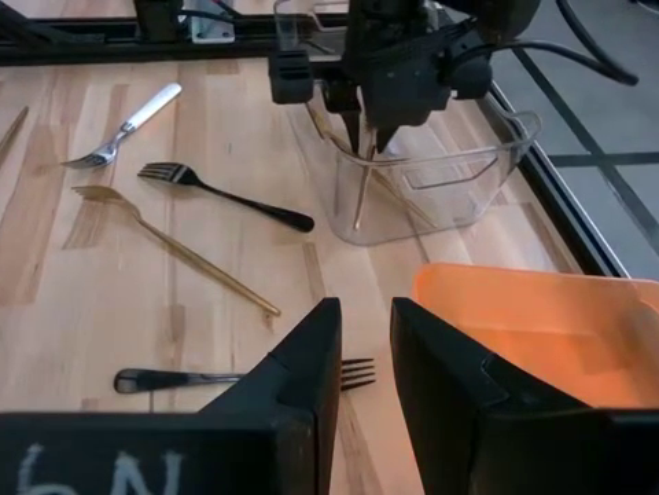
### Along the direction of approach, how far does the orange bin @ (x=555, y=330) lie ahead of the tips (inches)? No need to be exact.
8 inches

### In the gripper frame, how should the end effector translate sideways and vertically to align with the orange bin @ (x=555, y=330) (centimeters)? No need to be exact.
Right by 16 centimeters; down by 13 centimeters

